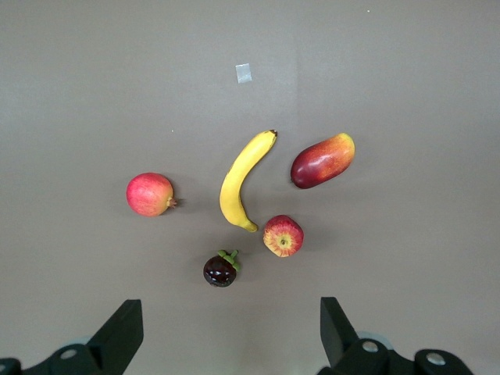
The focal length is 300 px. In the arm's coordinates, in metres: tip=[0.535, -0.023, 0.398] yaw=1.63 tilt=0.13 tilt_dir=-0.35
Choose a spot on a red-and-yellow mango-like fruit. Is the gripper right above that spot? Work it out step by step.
Red-and-yellow mango-like fruit: at (323, 160)
Spot straight below the gripper: (258, 178)
Gap right in the picture ≈ 0.108 m
Gap up in the picture ≈ 0.039 m
Picture right, in the arm's axes = (cos(yaw), sin(yaw)) = (cos(1.63), sin(1.63)) = (-0.059, 0.998)
Picture up, in the arm's axes = (-sin(yaw), cos(yaw)) = (-0.998, -0.059)
Move = gap right × picture right + gap up × picture up = 0.108 × (-0.059, 0.998) + 0.039 × (-0.998, -0.059) = (-0.045, 0.105) m
Target = tip + move = (0.535, -0.023) + (-0.045, 0.105) = (0.490, 0.082) m
Distance to move = √((-0.045)² + 0.105²) = 0.114 m
Lined up (within 0.02 m)? 0.114 ≥ 0.02, so no
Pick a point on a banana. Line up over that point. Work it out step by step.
Banana: at (259, 146)
Spot straight below the gripper: (258, 178)
Gap right in the picture ≈ 0.005 m
Gap up in the picture ≈ 0.061 m
Picture right, in the arm's axes = (cos(yaw), sin(yaw)) = (cos(1.63), sin(1.63)) = (-0.059, 0.998)
Picture up, in the arm's axes = (-sin(yaw), cos(yaw)) = (-0.998, -0.059)
Move = gap right × picture right + gap up × picture up = 0.005 × (-0.059, 0.998) + 0.061 × (-0.998, -0.059) = (-0.061, 0.001) m
Target = tip + move = (0.535, -0.023) + (-0.061, 0.001) = (0.474, -0.022) m
Distance to move = √((-0.061)² + 0.001²) = 0.061 m
Already lined up (within 0.02 m)? 0.061 ≥ 0.02, so no
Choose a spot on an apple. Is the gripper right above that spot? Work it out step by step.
Apple: at (283, 234)
Spot straight below the gripper: (258, 178)
Gap right in the picture ≈ 0.044 m
Gap up in the picture ≈ -0.087 m
Picture right, in the arm's axes = (cos(yaw), sin(yaw)) = (cos(1.63), sin(1.63)) = (-0.059, 0.998)
Picture up, in the arm's axes = (-sin(yaw), cos(yaw)) = (-0.998, -0.059)
Move = gap right × picture right + gap up × picture up = 0.044 × (-0.059, 0.998) + (-0.087) × (-0.998, -0.059) = (0.084, 0.049) m
Target = tip + move = (0.535, -0.023) + (0.084, 0.049) = (0.619, 0.026) m
Distance to move = √(0.084² + 0.049²) = 0.097 m
Lined up (within 0.02 m)? 0.097 ≥ 0.02, so no
